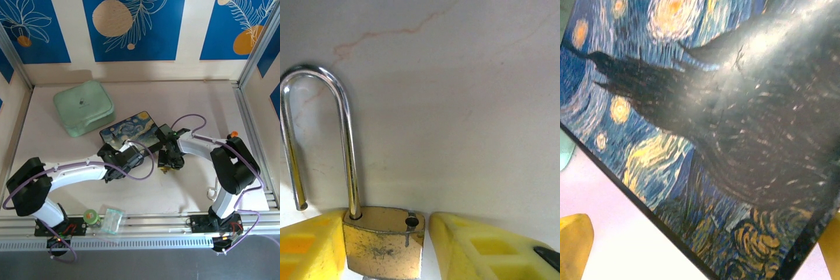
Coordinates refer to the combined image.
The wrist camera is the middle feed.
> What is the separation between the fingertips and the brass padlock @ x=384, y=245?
1.1 centimetres
